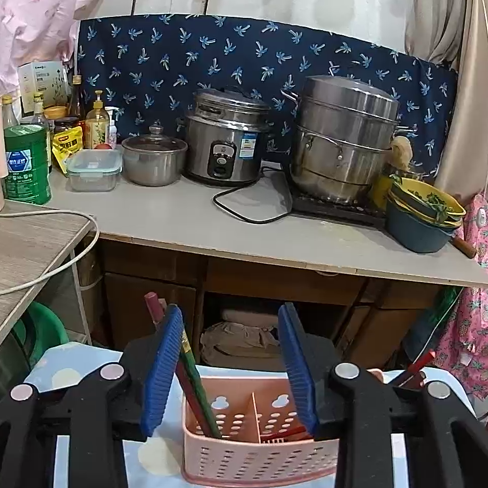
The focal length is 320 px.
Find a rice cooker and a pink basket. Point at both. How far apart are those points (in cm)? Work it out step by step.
Rice cooker: at (226, 127), depth ≈ 81.5 cm
Pink basket: at (237, 394), depth ≈ 25.6 cm
Difference across the image ≈ 42.3 cm
Depth difference = 81.5 - 25.6 = 55.9 cm
Total distance = √(difference across the image² + depth difference²) = √(42.3² + 55.9²) = 70.1 cm
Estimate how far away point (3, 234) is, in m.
0.494
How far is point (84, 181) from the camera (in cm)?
74.0
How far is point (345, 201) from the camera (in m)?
0.817
